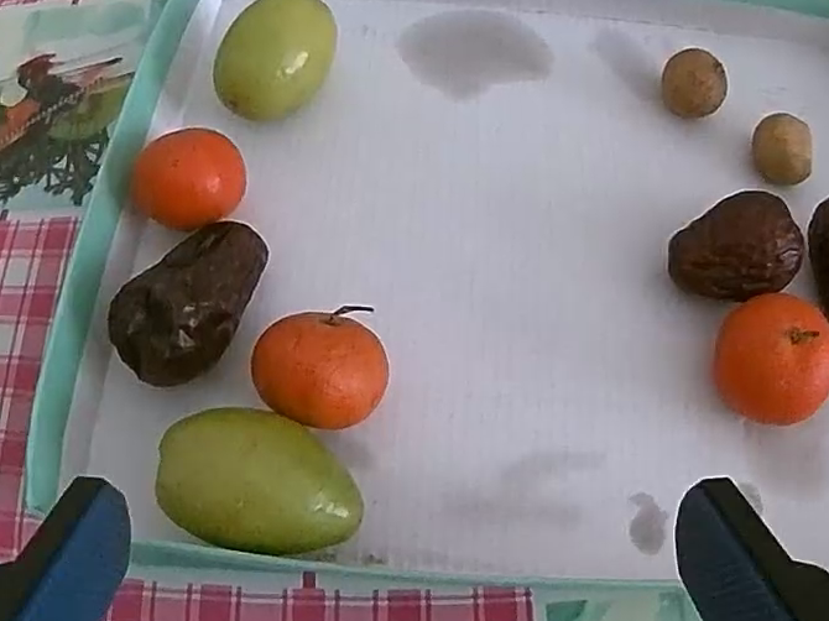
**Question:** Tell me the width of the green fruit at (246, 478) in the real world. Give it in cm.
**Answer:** Roughly 3.6 centimetres

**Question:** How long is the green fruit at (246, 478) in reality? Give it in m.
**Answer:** Roughly 0.053 metres

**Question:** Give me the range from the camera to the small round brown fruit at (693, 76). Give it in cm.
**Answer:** Roughly 25.9 centimetres

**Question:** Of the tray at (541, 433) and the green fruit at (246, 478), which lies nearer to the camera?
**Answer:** The green fruit

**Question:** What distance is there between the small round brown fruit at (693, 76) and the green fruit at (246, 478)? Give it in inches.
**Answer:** Roughly 8.2 inches

